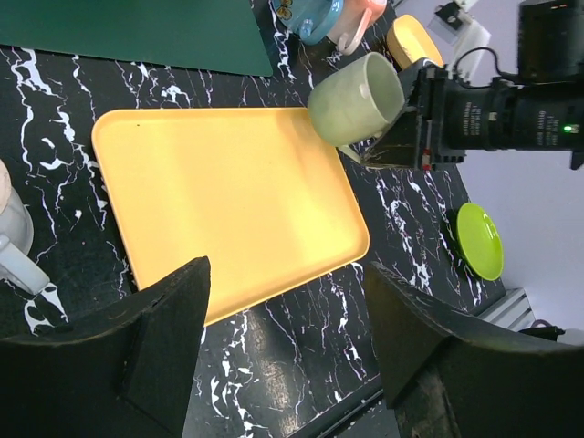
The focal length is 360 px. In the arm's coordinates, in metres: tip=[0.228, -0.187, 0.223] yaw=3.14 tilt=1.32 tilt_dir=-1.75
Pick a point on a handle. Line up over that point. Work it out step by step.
Handle: pixel (23, 269)
Where the gripper would land: (150, 320)
Gap right in the picture ≈ -0.097 m
Gap up in the picture ≈ 0.018 m
Picture right, in the arm's axes = (cos(yaw), sin(yaw)) = (cos(3.14), sin(3.14)) = (-1.000, 0.002)
Picture up, in the arm's axes = (-sin(yaw), cos(yaw)) = (-0.002, -1.000)
Move = gap right × picture right + gap up × picture up = -0.097 × (-1.000, 0.002) + 0.018 × (-0.002, -1.000) = (0.097, -0.018) m
Target = tip + move = (0.228, -0.187) + (0.097, -0.018) = (0.325, -0.205) m
Distance to move = √(0.097² + (-0.018)²) = 0.099 m
Lined up already (within 0.02 m)? 0.099 ≥ 0.02, so no
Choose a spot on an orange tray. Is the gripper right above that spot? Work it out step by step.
Orange tray: pixel (242, 187)
Where the gripper would land: (150, 320)
Gap right in the picture ≈ 0.076 m
Gap up in the picture ≈ 0.153 m
Picture right, in the arm's axes = (cos(yaw), sin(yaw)) = (cos(3.14), sin(3.14)) = (-1.000, 0.002)
Picture up, in the arm's axes = (-sin(yaw), cos(yaw)) = (-0.002, -1.000)
Move = gap right × picture right + gap up × picture up = 0.076 × (-1.000, 0.002) + 0.153 × (-0.002, -1.000) = (-0.076, -0.153) m
Target = tip + move = (0.228, -0.187) + (-0.076, -0.153) = (0.152, -0.340) m
Distance to move = √((-0.076)² + (-0.153)²) = 0.171 m
Lined up (within 0.02 m)? 0.171 ≥ 0.02, so no
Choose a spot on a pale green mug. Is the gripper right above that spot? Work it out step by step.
Pale green mug: pixel (358, 102)
Where the gripper would land: (150, 320)
Gap right in the picture ≈ 0.144 m
Gap up in the picture ≈ 0.224 m
Picture right, in the arm's axes = (cos(yaw), sin(yaw)) = (cos(3.14), sin(3.14)) = (-1.000, 0.002)
Picture up, in the arm's axes = (-sin(yaw), cos(yaw)) = (-0.002, -1.000)
Move = gap right × picture right + gap up × picture up = 0.144 × (-1.000, 0.002) + 0.224 × (-0.002, -1.000) = (-0.144, -0.224) m
Target = tip + move = (0.228, -0.187) + (-0.144, -0.224) = (0.084, -0.411) m
Distance to move = √((-0.144)² + (-0.224)²) = 0.266 m
Lined up (within 0.02 m)? 0.266 ≥ 0.02, so no
